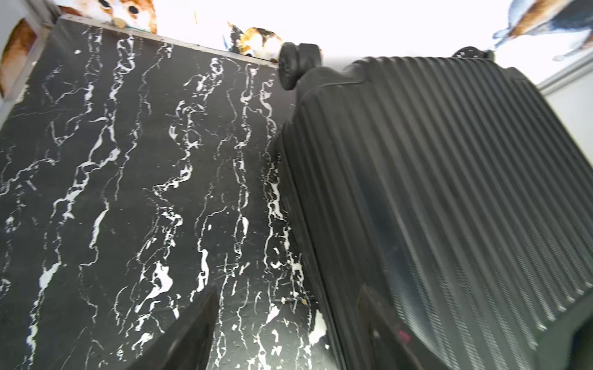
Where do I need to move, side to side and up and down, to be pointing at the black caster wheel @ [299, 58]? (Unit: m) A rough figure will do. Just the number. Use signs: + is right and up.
(0.01, 0.10)
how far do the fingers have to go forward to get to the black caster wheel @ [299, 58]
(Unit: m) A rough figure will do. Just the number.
0.20
